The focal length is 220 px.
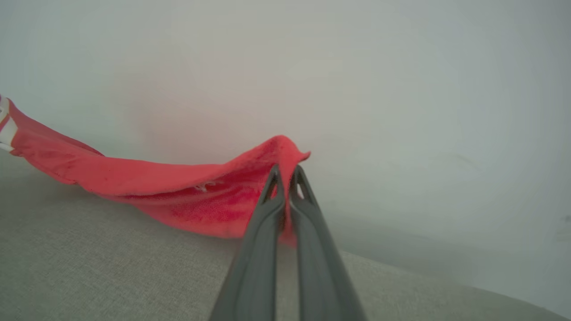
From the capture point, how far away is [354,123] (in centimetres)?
30.5

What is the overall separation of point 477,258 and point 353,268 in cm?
31.2

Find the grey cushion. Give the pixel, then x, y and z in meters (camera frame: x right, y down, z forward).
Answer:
[88, 268], at (-0.187, 0.106, 0.201)

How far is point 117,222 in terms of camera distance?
24.9cm

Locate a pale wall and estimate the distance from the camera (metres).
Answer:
[401,88], 0.265 metres

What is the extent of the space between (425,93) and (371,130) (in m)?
0.08

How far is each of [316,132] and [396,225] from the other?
23.4cm

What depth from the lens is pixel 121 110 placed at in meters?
0.41

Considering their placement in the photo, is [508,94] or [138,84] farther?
[138,84]

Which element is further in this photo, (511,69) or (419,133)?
(419,133)

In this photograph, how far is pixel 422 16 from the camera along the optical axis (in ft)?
0.72

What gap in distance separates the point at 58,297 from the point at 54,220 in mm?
107

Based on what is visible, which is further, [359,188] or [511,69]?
[359,188]

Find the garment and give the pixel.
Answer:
[178, 187]

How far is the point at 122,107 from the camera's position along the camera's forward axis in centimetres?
40.5

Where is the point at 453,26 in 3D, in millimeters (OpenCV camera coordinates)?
(174, -135, 217)

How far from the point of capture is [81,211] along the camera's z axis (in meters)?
0.26

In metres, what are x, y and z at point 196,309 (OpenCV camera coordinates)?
(-0.076, 0.131, 0.185)

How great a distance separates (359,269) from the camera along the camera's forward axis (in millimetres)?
258

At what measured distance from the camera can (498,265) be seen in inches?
15.18
